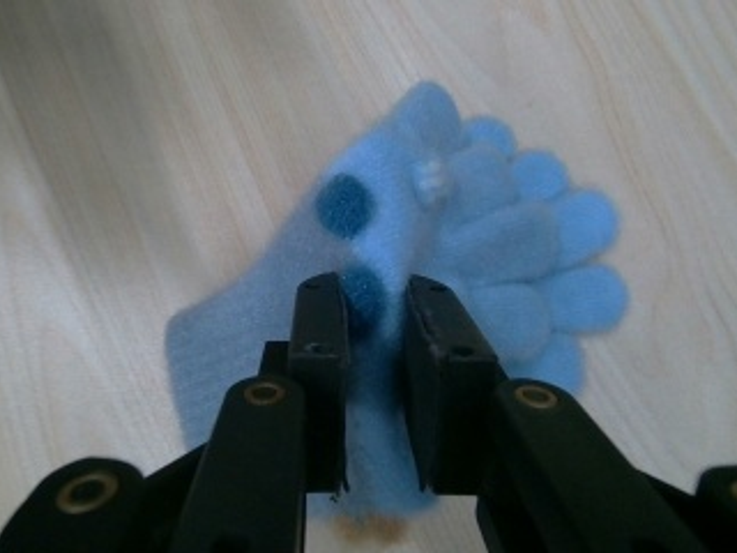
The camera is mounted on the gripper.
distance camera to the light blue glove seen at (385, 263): 88mm
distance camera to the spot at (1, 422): 139mm
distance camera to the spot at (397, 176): 91mm
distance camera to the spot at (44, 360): 143mm
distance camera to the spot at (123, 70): 159mm
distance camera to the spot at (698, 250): 166mm
